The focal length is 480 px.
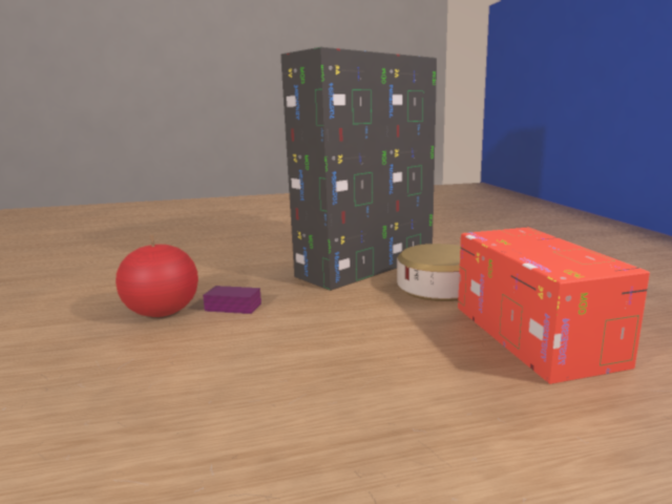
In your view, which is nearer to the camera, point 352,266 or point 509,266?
point 509,266

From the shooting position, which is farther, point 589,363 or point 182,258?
point 182,258

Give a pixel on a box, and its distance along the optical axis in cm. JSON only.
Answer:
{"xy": [358, 160], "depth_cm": 47.3}

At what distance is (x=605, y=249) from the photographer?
23.14 inches

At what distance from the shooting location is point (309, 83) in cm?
44.1

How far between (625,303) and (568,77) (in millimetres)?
659

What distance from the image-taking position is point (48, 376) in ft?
1.13

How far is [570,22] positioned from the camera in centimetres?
80.3

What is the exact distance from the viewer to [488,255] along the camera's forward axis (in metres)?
0.36

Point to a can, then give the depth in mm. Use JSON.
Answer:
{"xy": [429, 272], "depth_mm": 437}

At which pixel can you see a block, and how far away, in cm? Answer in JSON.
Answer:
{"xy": [232, 299], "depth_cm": 43.5}

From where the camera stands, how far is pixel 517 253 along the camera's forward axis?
13.59 inches

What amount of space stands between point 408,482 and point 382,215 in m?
0.32

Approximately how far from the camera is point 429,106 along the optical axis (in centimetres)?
52.7

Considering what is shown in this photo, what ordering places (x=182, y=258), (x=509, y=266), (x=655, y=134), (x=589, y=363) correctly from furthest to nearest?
(x=655, y=134), (x=182, y=258), (x=509, y=266), (x=589, y=363)

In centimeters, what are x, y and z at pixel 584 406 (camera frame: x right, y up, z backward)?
(14.9, -9.3, -28.0)

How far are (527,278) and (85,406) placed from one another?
0.29 meters

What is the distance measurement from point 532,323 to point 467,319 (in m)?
0.09

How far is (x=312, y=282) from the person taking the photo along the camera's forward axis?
50.3 centimetres

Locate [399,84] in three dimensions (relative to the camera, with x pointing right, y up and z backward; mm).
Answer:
(66, 172, -490)
